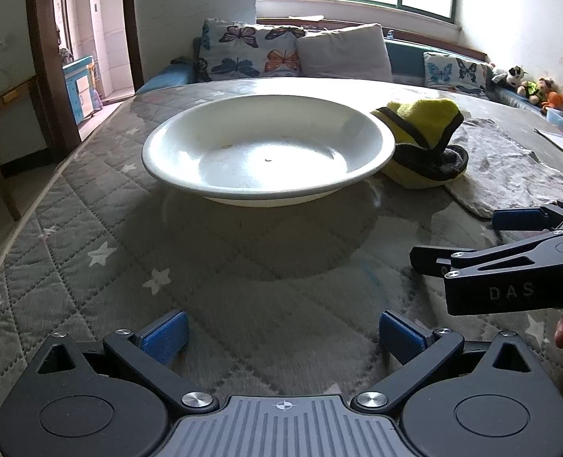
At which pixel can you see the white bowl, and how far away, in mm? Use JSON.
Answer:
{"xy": [266, 157], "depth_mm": 283}

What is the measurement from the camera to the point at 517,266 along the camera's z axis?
0.093 m

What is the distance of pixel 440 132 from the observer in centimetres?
23.9

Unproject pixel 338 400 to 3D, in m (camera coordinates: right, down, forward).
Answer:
(0.013, 0.039, 0.059)

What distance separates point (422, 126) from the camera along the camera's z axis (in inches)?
9.94

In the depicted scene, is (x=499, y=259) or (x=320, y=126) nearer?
(x=499, y=259)

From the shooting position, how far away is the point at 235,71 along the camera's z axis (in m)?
1.479

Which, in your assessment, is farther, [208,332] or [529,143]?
[529,143]

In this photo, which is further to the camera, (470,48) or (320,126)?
(470,48)

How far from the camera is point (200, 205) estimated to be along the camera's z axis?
0.233m

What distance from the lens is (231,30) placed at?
4.501 feet

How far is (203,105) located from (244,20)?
1.683 meters

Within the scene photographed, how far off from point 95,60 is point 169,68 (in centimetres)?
258.5

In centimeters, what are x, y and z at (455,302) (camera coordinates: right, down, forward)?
(7.6, 3.2, 11.1)

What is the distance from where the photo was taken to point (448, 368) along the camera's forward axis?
0.245 feet

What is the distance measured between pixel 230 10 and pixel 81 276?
1894mm

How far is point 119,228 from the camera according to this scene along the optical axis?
0.213 m

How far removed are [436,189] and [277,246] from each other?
16.9 cm
